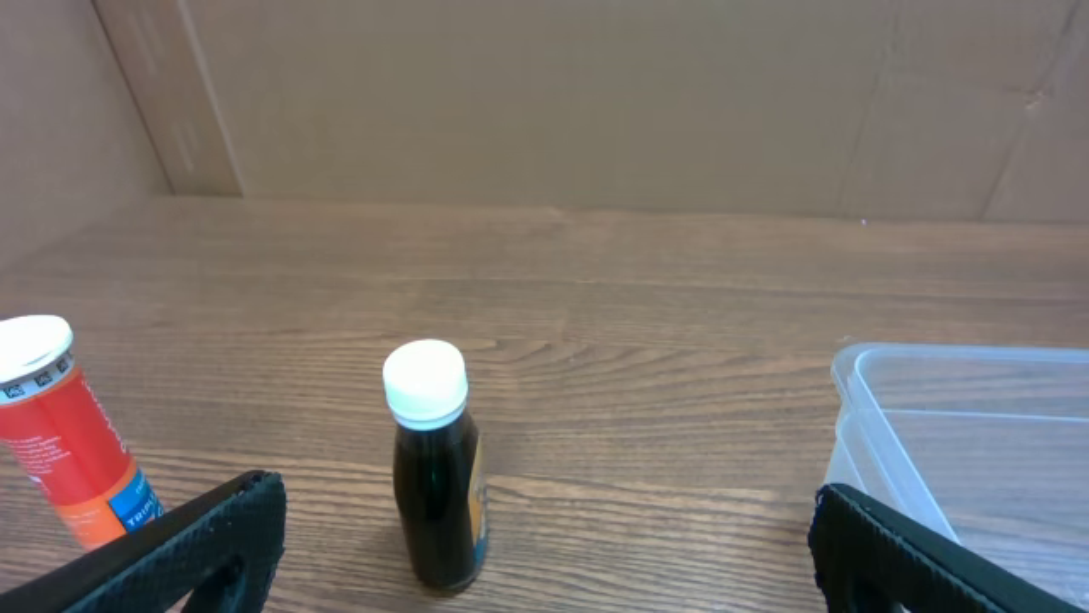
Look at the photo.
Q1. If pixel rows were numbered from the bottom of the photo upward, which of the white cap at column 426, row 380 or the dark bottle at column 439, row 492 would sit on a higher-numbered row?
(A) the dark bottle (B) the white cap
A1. B

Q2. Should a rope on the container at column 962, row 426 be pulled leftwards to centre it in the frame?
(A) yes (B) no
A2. A

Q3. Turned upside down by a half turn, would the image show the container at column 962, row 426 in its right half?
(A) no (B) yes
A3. A

